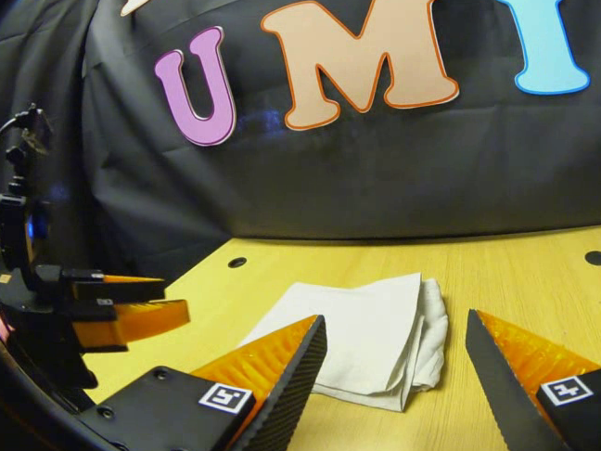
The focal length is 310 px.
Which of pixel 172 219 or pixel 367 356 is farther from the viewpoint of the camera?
pixel 172 219

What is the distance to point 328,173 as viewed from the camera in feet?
2.14

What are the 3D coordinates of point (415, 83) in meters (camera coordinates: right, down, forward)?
(0.196, -0.296, 0.460)

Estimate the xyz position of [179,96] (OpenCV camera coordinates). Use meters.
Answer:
(-0.355, -0.368, 0.696)

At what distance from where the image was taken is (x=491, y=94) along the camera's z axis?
404 millimetres

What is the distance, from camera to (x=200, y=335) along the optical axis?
0.56m

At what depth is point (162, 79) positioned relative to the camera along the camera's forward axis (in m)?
0.69

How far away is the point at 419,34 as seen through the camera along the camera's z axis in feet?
1.31

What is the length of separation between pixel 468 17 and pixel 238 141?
1.943ft

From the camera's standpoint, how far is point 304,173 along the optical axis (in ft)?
2.23

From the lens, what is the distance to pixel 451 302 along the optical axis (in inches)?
17.76

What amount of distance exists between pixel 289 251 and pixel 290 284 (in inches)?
6.10

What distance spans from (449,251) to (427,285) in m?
0.18

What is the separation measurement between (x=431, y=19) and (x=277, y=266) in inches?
27.53

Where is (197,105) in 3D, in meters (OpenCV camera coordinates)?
(-0.290, -0.331, 0.689)

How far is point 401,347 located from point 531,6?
679mm

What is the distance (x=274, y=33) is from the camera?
1.664ft

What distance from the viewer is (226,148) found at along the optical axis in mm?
731

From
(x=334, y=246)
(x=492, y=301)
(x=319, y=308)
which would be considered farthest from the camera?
(x=334, y=246)

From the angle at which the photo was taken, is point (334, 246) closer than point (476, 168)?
No

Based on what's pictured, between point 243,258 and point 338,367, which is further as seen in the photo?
point 243,258

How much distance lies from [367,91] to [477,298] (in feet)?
1.58

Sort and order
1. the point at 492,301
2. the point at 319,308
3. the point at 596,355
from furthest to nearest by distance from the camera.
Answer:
the point at 319,308 → the point at 492,301 → the point at 596,355
